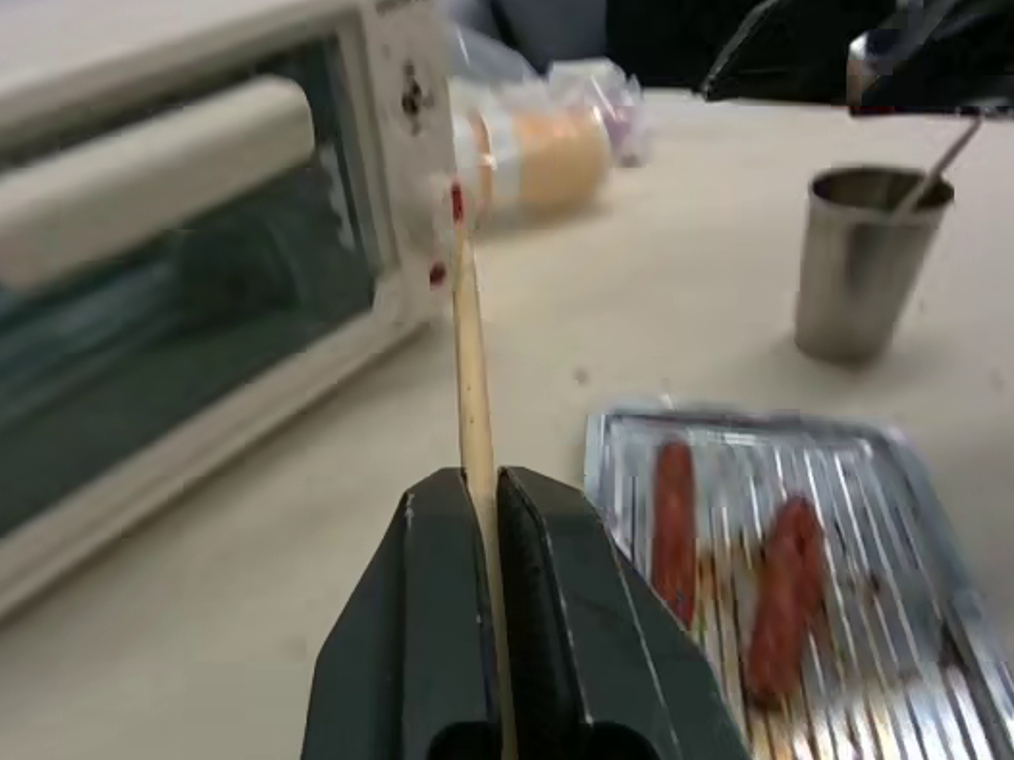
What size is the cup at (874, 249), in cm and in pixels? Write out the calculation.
Actual size ≈ 9.7 cm
Edges: (861, 361), (884, 166)
Apparent size = √((884 - 861)² + (361 - 166)²) = 196 px
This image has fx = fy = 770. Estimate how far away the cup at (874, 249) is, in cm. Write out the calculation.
Distance = focal length · actual size / apparent size = 770 · 9.7 / 196 = 38.1 cm
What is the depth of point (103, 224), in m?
0.223
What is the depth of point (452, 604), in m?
0.068
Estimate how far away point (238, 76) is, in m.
0.270
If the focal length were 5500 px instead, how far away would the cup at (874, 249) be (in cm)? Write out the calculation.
Distance = focal length · actual size / apparent size = 5500 · 9.7 / 196 = 272.2 cm
